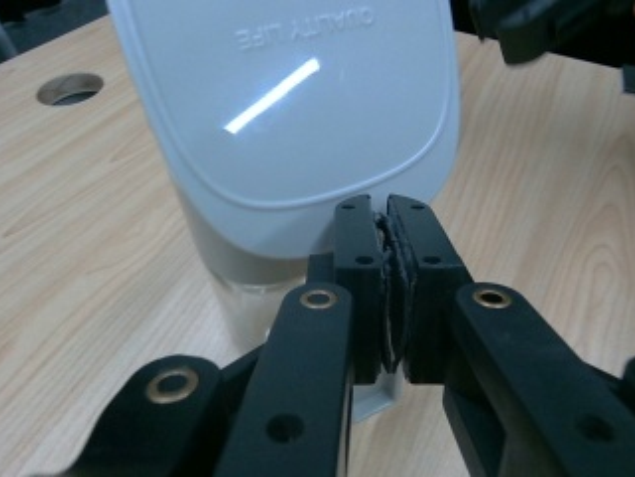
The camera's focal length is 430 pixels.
Q: Work out how far the lid at (298, 110) is from the camera's viewpoint. Answer in millimeters. Reply in plain English.
A: It's 124 millimeters away.
Q: Tell me the distance from the viewpoint to the point at (332, 98). Answer in millimeters. Reply in plain English.
A: Looks like 126 millimeters.
